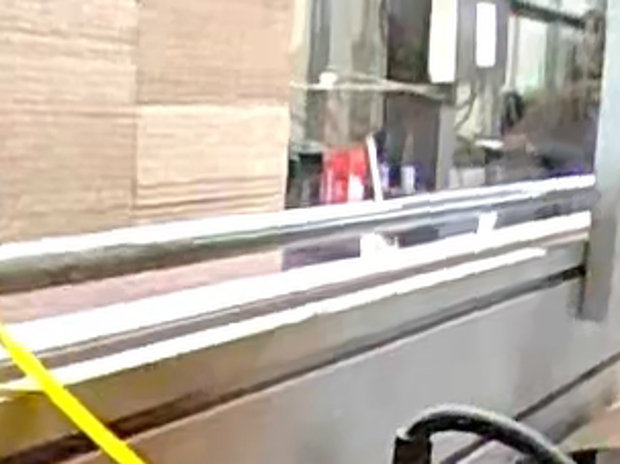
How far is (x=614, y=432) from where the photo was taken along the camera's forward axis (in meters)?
0.933

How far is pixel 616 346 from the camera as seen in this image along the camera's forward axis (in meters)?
1.193

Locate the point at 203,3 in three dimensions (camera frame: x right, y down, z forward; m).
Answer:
(-0.178, -0.390, 2.206)

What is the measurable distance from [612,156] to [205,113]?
114.6cm

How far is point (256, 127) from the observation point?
2.204 meters

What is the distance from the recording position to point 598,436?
92.6 centimetres

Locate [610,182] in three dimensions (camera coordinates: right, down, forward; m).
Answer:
(0.249, -0.041, 1.037)

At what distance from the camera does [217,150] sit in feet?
7.159

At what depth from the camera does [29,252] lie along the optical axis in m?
0.443

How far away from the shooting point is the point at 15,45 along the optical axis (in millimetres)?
1773

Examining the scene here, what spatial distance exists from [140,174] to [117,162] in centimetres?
9.0

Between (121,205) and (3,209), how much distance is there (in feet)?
0.875

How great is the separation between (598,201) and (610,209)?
23 mm

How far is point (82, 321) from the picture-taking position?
60.5cm

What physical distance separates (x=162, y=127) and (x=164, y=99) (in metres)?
0.069

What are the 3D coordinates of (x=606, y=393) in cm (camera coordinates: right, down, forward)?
(26.7, 14.6, 112.6)

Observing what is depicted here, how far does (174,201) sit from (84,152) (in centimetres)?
15.8

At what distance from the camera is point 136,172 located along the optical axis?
214.8cm
